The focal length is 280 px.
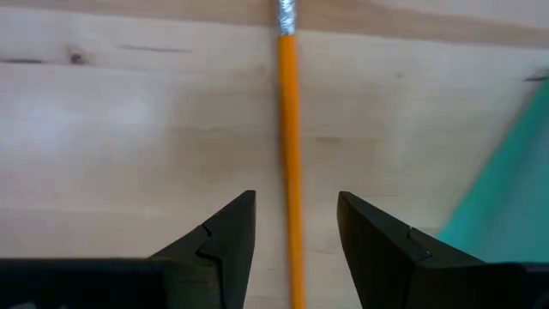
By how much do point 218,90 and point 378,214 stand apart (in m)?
0.080

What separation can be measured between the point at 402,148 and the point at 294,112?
53mm

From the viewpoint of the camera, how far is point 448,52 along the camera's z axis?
0.116 m

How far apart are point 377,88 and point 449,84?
0.104 ft

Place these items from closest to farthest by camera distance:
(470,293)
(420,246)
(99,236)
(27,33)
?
1. (470,293)
2. (420,246)
3. (27,33)
4. (99,236)

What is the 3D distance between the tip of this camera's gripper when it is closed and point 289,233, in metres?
0.035

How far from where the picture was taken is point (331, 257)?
143 millimetres

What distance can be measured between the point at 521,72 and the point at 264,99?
112 mm

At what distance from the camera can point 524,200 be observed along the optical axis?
13.7 cm

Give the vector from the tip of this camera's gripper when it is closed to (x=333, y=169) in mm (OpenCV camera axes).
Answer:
(16, -13, 20)

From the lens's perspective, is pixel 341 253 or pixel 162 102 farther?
pixel 341 253

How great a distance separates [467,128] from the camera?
0.126 m

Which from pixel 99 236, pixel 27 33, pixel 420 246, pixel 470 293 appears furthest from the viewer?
pixel 99 236

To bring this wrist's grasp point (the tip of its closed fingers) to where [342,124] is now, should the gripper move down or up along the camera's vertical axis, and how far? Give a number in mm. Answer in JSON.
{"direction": "up", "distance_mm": 33}

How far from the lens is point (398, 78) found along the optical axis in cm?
11.9

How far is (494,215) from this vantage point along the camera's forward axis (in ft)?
0.458

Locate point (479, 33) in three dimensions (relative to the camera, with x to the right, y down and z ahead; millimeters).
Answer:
(84, -51, 113)

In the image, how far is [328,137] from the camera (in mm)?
125

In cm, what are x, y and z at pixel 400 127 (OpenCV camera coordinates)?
(5.6, -1.3, 12.5)

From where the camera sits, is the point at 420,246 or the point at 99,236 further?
the point at 99,236

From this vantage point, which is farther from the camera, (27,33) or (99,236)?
(99,236)

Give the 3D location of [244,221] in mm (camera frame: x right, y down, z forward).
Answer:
(-9, 19, 80)

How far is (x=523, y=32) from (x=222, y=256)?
0.476ft

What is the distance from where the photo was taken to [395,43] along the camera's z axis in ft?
0.375

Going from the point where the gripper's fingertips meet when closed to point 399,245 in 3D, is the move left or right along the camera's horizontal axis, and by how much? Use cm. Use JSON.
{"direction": "right", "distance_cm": 1.9}

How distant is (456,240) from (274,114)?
0.379 ft

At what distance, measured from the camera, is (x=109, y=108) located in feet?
0.392
